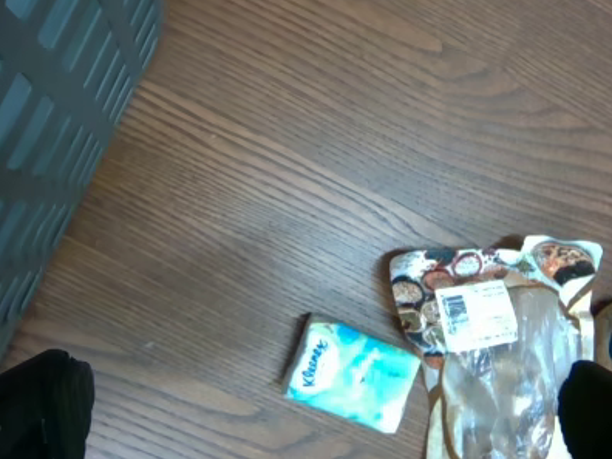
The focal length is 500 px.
Question: the glossy teal tissue pack, width
Measure in millimeters.
Answer: 51mm

Question: Let me know the length of the glossy teal tissue pack. Measure in millimeters.
Answer: 75mm

Question: What's the z-distance of the glossy teal tissue pack from the camera? Measure in millimeters.
Answer: 309mm

